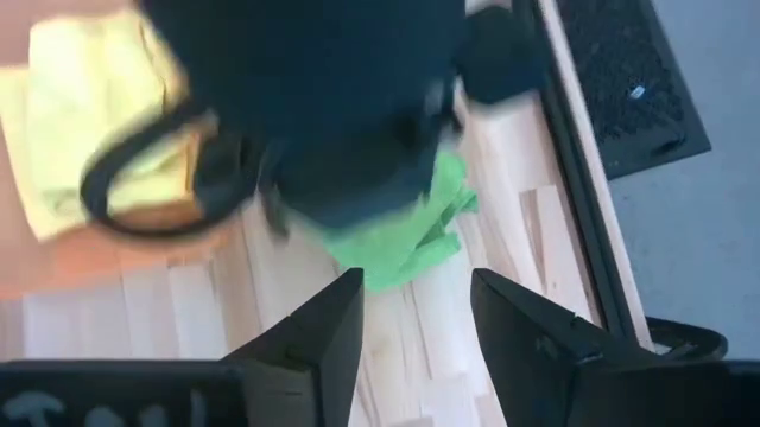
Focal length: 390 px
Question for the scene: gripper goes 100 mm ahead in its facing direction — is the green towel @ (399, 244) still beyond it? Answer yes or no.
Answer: yes
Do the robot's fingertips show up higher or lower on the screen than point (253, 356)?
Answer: The robot's fingertips are higher in the image.
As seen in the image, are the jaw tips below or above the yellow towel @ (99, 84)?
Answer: The jaw tips appear below the yellow towel @ (99, 84) in the image.
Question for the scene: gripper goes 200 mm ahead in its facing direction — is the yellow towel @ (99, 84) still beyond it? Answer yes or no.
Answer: yes
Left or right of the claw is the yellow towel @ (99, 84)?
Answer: Looks like left.
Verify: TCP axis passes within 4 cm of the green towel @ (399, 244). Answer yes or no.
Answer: no
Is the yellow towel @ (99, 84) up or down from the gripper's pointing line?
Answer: Move the gripper up.
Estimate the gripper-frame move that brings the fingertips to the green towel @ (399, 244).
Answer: Go 5 mm to the right, 87 mm down and 211 mm forward.
